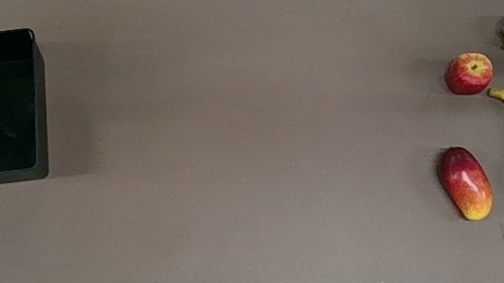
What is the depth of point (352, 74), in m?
1.14
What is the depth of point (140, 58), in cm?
114.4
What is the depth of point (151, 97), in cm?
112.1
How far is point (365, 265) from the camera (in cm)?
102.8
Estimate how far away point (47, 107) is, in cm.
111.1
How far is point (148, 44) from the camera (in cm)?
115.4
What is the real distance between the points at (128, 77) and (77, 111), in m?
0.11
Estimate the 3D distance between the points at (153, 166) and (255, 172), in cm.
17.4
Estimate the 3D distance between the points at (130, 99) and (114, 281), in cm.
31.3
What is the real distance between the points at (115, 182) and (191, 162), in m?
0.13
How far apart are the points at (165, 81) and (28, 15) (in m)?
0.29
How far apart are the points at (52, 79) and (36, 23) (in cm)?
12.0
